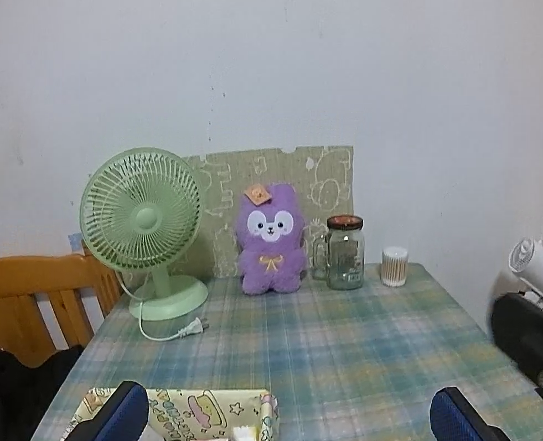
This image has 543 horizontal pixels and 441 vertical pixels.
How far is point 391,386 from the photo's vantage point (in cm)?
39.0

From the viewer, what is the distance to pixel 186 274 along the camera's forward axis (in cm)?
77.7

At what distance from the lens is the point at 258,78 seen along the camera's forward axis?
26.58 inches

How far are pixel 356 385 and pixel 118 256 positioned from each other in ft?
1.392

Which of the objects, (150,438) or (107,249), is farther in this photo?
(107,249)

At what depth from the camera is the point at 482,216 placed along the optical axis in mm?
762

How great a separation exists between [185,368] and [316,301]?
0.282 meters

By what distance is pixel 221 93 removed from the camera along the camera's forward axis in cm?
68.1

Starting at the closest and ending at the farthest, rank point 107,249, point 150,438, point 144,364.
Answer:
point 150,438 → point 144,364 → point 107,249

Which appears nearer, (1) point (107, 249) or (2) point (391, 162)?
(1) point (107, 249)

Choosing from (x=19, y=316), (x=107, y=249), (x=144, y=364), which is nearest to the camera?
(x=144, y=364)

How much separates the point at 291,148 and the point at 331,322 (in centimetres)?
37.1

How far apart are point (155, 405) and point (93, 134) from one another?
0.623 metres

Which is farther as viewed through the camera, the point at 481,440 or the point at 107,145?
the point at 107,145

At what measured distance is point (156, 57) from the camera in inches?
25.60

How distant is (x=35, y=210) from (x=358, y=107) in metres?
0.799

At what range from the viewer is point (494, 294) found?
2.690 feet

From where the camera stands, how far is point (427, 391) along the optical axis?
36.8 cm

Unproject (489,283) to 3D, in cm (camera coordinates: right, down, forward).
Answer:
(61.4, 15.1, 81.0)

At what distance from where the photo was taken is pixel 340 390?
39.4cm

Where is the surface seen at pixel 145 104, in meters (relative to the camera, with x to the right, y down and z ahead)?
(-0.270, -0.261, 0.675)

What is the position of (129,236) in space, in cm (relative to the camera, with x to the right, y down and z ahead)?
(-23.0, 1.9, 52.1)

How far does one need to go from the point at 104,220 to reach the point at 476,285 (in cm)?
90.5
